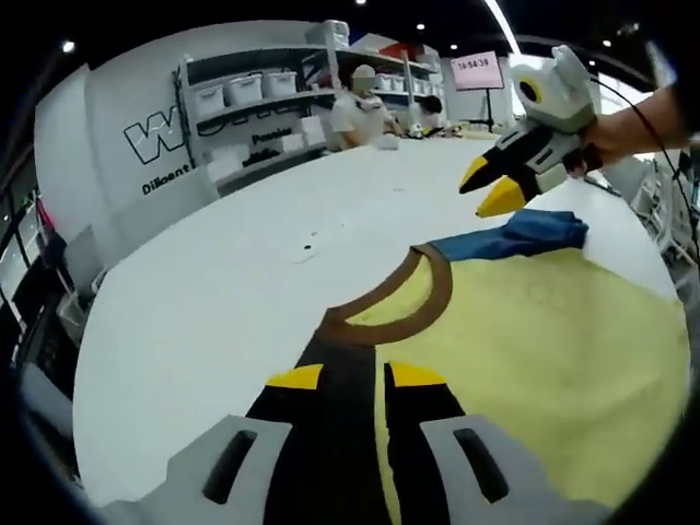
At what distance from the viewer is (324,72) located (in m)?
2.166

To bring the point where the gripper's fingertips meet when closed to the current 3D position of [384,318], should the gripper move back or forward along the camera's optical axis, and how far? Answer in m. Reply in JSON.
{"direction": "forward", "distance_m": 0.057}

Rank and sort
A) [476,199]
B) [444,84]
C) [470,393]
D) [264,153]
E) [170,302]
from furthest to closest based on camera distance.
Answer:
1. [444,84]
2. [264,153]
3. [476,199]
4. [170,302]
5. [470,393]

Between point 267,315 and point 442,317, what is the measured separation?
0.521 ft

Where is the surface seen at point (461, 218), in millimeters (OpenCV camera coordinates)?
(153, -63, 307)

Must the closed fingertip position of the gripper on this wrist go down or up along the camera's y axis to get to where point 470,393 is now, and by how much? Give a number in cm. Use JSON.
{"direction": "down", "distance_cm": 3.1}

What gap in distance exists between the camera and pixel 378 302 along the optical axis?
0.198 metres

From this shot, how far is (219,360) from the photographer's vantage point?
0.168m

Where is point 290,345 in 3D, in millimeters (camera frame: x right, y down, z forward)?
(-53, 68, 178)

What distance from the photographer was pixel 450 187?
0.412 metres

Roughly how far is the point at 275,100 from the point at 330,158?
4.410ft

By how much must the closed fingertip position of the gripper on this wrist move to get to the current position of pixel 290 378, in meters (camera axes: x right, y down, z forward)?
(-0.025, -0.001, -0.037)

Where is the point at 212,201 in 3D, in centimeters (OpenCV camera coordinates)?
(-56.5, -23.8, 77.4)

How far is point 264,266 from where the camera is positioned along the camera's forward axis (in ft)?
0.928

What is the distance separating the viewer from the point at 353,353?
15.9cm

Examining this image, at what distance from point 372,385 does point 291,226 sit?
291mm

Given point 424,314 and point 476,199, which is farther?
point 476,199

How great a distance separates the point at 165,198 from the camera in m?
0.629

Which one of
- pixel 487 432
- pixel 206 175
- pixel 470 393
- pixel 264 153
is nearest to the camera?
pixel 487 432

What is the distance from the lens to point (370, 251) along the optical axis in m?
0.271

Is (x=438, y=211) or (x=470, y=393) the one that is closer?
(x=470, y=393)

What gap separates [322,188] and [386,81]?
3067 millimetres

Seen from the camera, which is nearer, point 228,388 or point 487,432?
point 487,432

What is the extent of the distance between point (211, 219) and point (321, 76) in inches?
110.02

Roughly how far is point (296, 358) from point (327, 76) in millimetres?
3022

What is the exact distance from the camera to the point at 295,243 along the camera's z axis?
31.8 centimetres

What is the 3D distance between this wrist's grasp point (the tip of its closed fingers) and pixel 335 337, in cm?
5.1
